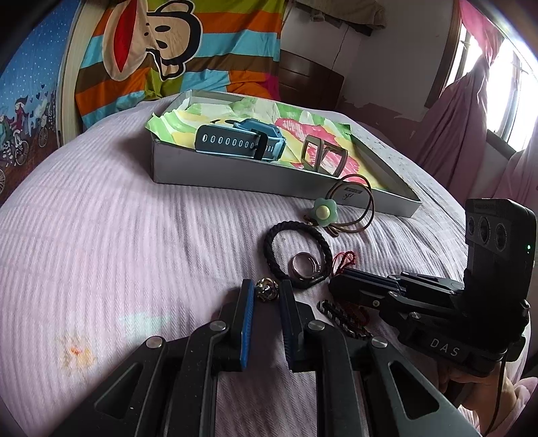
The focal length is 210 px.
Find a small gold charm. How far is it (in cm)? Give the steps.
Pixel: (265, 289)
Endpoints: (266, 277), (266, 301)
Apparent size = 301 - 277 = 24 px
Physical size ≈ 1.3 cm
Depth = focal length * physical size / apparent size = 210 * 1.3 / 24 = 11.4 cm
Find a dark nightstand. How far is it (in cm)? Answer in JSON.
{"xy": [302, 77], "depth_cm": 127.7}
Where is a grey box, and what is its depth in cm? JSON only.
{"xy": [235, 171], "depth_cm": 15.0}
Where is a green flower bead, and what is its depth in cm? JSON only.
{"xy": [322, 211], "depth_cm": 16.4}
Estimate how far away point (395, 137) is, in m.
1.026
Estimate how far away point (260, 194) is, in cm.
16.9
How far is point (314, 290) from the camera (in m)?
0.128
